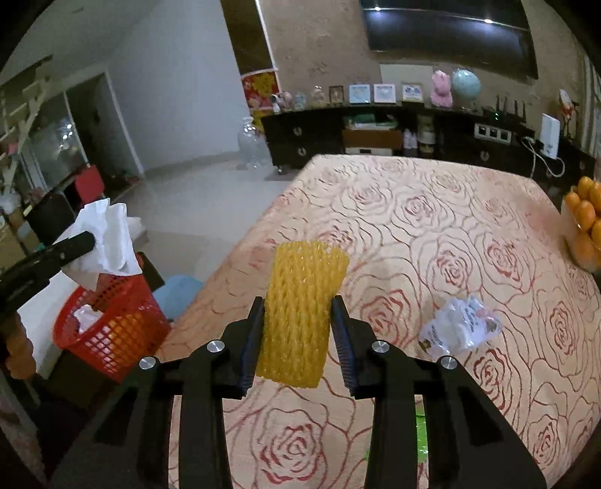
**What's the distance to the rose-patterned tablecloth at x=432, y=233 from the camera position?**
Approximately 30.0cm

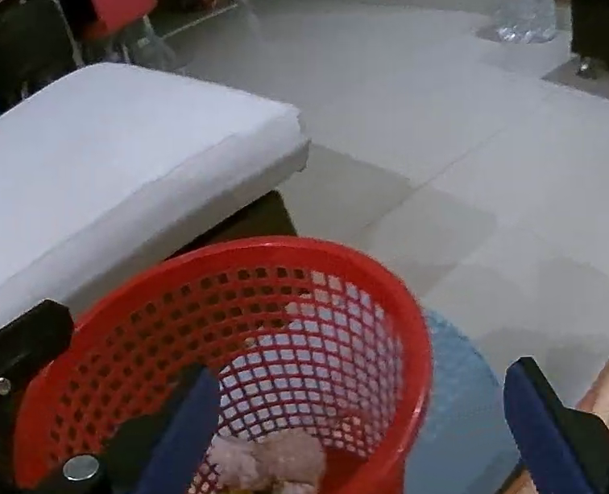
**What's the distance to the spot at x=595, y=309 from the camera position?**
Approximately 71.2cm

